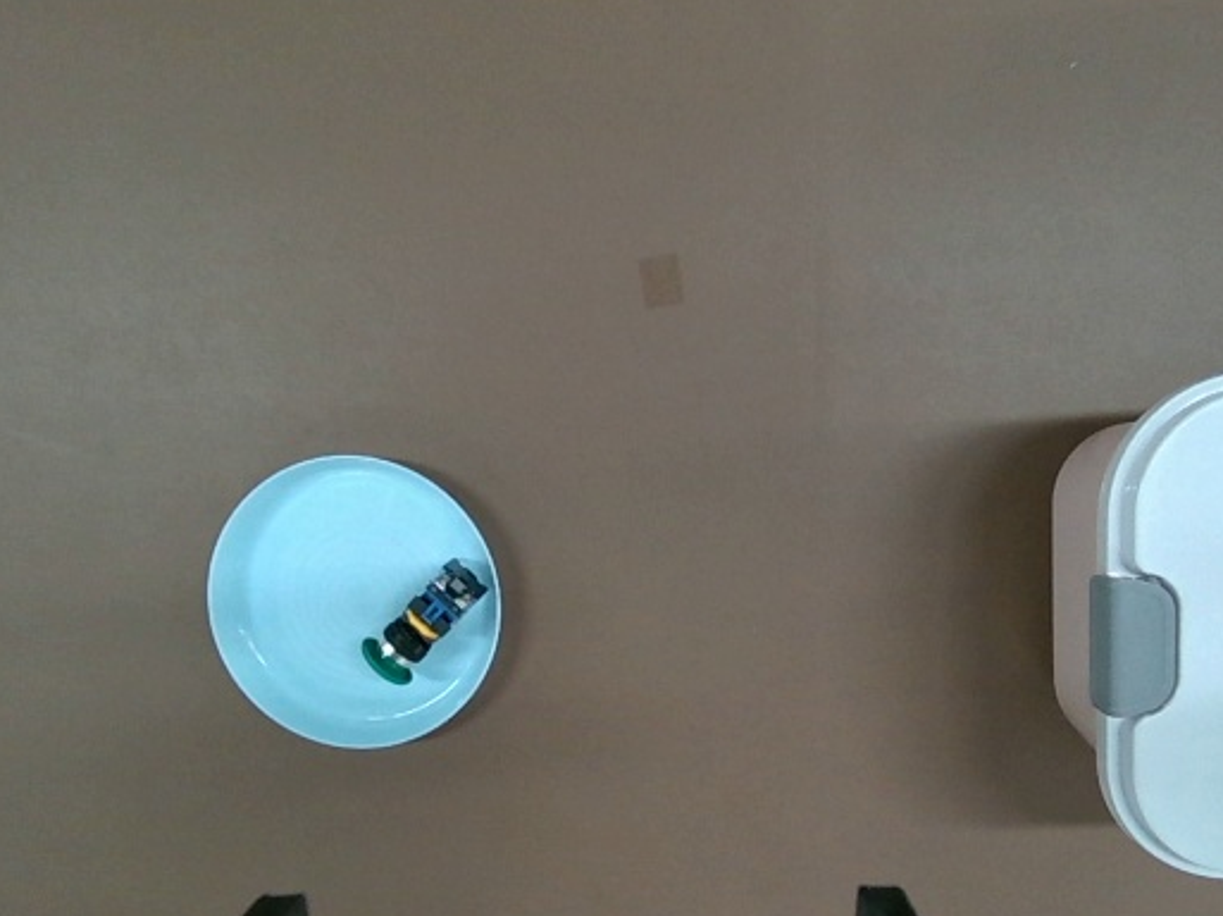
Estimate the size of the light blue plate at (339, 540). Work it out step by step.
True size ~ 18.3 cm
Edge pixels: (354, 456), (354, 747)
Size in the image = 747 - 456 = 291 px
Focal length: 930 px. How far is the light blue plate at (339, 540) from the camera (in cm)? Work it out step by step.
Depth = focal length * true size / size in the image = 930 * 18.3 / 291 = 58.5 cm
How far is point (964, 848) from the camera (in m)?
0.593
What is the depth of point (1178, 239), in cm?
53.3
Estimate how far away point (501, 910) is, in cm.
61.4
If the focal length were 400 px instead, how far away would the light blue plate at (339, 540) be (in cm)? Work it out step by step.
Depth = focal length * true size / size in the image = 400 * 18.3 / 291 = 25.2 cm
